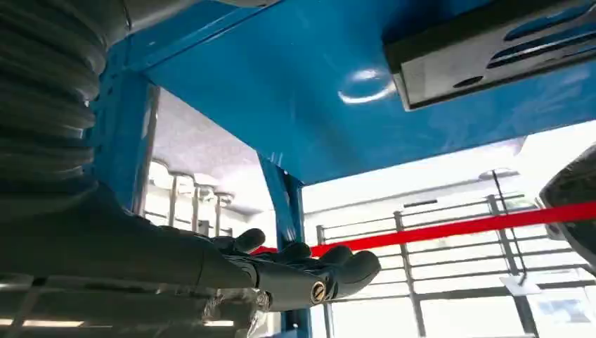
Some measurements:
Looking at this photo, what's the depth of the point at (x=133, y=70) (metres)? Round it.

I'd estimate 0.28 m.

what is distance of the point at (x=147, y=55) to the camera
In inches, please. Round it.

About 10 in from the camera.

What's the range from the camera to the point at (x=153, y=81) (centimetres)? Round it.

Roughly 29 cm.

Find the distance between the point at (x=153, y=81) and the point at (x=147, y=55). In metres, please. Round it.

I get 0.03 m.

